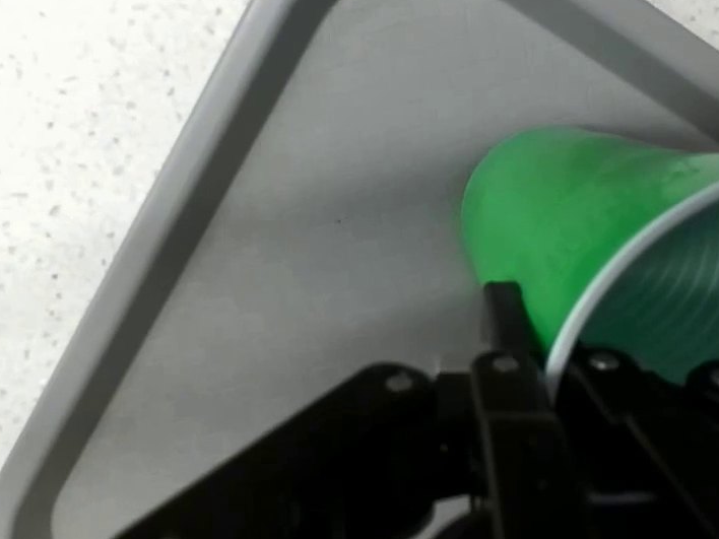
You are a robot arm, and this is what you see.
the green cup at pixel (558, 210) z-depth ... 16 cm
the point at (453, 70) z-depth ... 24 cm
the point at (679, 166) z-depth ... 14 cm
